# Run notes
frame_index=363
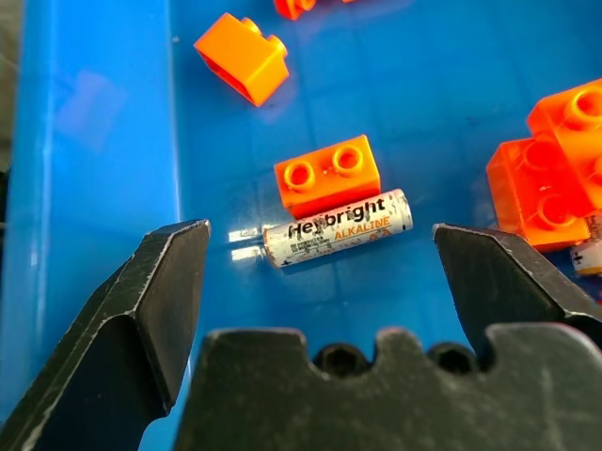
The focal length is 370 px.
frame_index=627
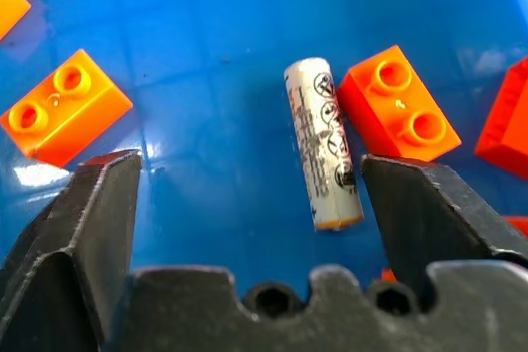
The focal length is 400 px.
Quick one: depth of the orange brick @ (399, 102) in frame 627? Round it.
10cm.
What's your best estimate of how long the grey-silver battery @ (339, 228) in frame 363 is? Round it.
5cm.
